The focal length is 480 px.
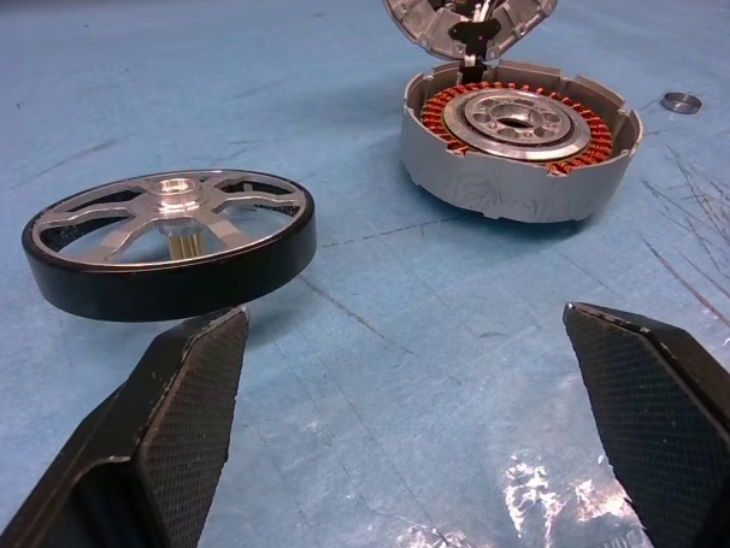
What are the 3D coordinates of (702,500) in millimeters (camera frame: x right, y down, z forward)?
(45, 30, 62)

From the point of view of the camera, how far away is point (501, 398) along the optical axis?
0.140 m

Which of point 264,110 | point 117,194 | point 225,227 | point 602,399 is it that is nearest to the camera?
point 602,399

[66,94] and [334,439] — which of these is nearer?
[334,439]

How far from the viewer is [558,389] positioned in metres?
0.143

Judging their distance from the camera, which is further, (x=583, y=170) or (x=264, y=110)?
(x=264, y=110)

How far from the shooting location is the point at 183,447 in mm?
71

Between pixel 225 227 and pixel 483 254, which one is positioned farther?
pixel 483 254

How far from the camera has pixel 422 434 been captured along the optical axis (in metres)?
0.132

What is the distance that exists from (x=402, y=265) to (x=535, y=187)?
0.185 feet

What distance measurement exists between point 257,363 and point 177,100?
0.186 meters

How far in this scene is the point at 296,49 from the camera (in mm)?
319

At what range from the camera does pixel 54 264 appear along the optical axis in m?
0.125

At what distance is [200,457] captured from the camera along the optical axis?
77 mm

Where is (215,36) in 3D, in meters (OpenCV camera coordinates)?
(-0.106, -0.168, 0.333)

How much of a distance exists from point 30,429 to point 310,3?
37.7 centimetres

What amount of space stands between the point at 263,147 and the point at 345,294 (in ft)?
0.343

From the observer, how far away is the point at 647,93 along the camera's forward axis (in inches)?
11.72

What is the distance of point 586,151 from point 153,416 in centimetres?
18.7

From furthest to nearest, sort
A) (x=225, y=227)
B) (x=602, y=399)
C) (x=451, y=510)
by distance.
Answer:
(x=225, y=227) > (x=451, y=510) > (x=602, y=399)

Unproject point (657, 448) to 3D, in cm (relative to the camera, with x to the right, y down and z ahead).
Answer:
(4.5, 2.7, 7.2)

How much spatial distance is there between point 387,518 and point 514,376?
0.058 metres

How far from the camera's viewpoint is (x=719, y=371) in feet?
0.222
